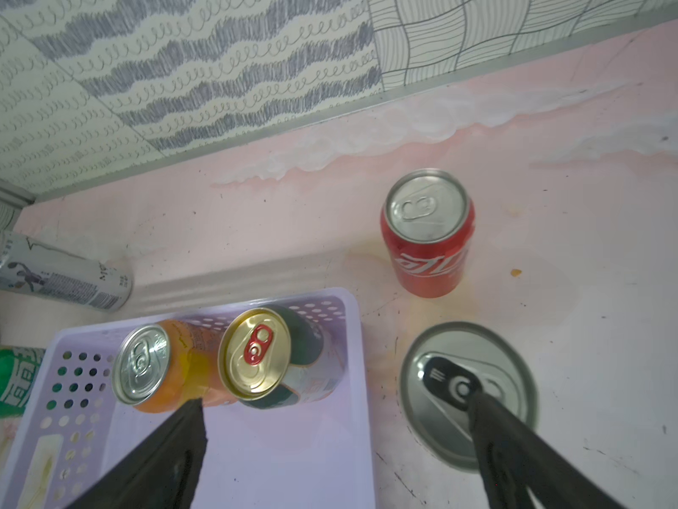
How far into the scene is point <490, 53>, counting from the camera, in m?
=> 0.375
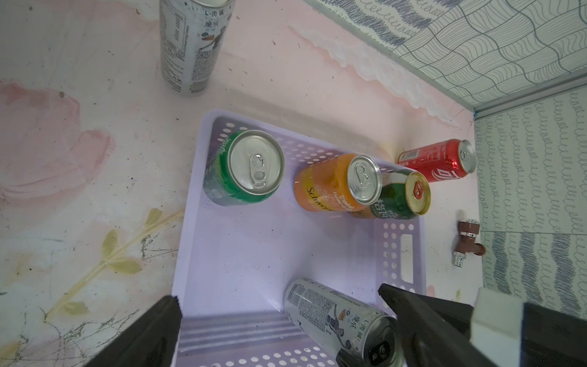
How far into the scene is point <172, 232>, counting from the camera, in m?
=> 0.262
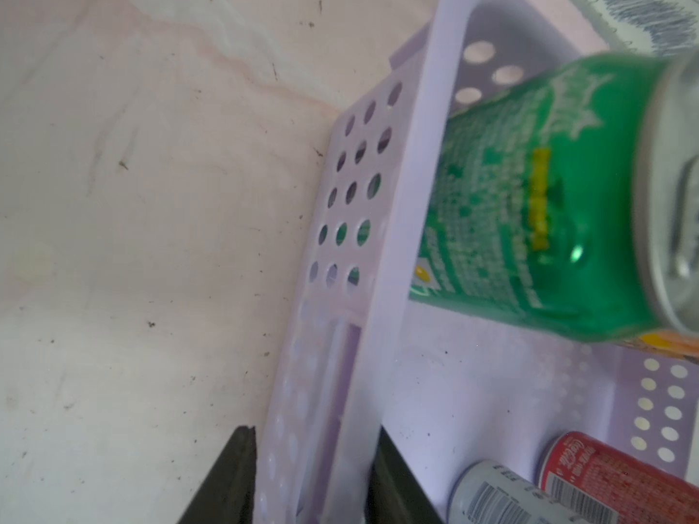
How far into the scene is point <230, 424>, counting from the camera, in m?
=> 0.141
